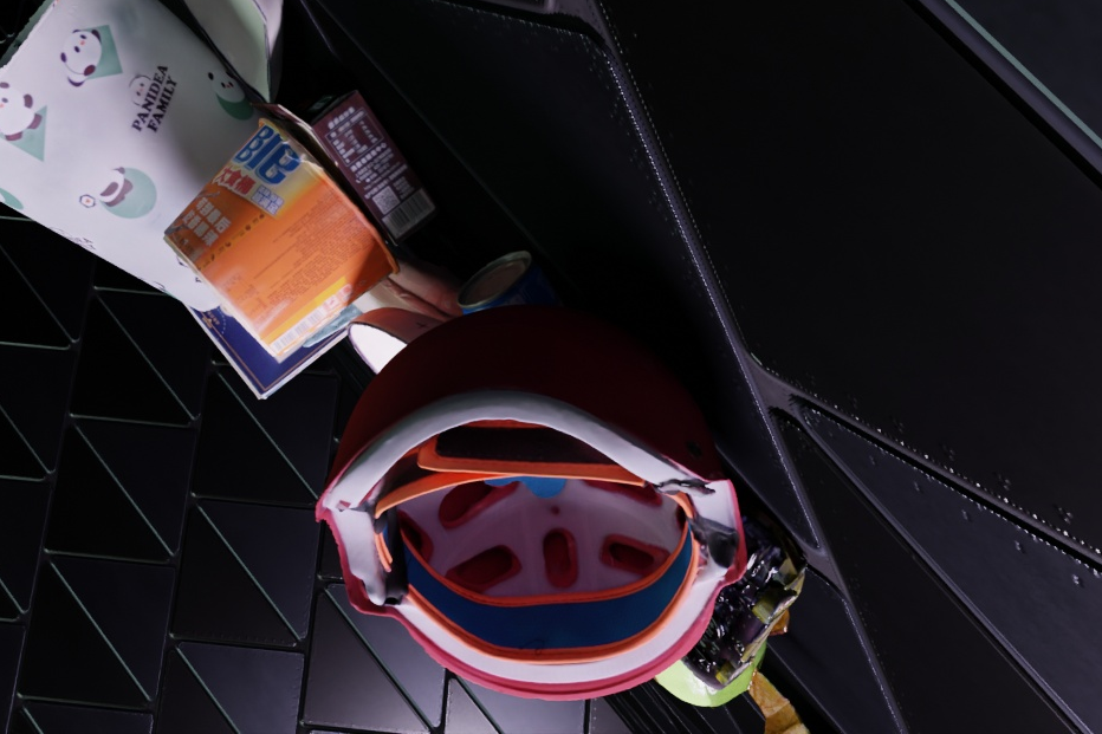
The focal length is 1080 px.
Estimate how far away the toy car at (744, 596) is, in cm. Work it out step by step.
Edges: (775, 518), (709, 685)
Physical size ~ 10.7 cm
Size in the image = sqrt((775 - 709)**2 + (685 - 518)**2) = 180 px
Depth = focal length * physical size / size in the image = 1080 * 10.7 / 180 = 64.2 cm
